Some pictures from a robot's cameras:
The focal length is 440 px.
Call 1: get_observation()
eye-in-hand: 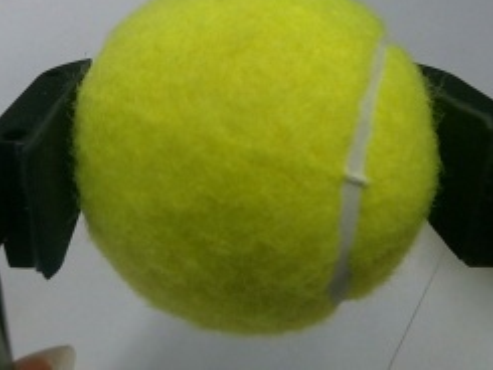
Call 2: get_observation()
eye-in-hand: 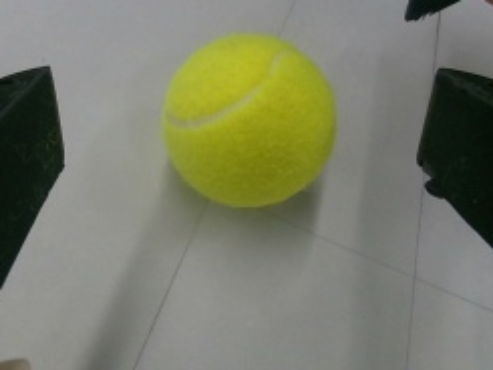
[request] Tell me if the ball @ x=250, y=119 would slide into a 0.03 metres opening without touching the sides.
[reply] no
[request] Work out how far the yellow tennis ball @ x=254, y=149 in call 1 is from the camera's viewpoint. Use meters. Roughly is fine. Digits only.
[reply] 0.05
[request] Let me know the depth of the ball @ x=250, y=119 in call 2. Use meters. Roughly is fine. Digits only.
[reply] 0.14
